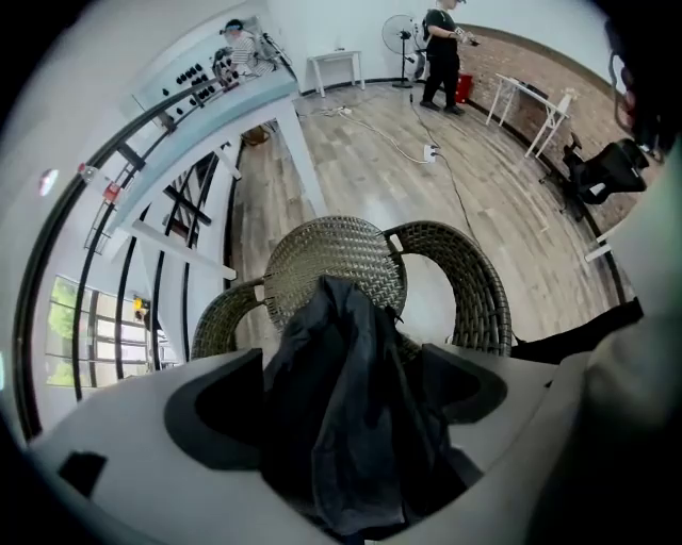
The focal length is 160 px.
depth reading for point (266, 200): 43.3 inches
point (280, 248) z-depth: 19.1 inches
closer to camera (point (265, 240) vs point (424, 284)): Point (424, 284)
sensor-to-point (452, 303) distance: 27.8 inches
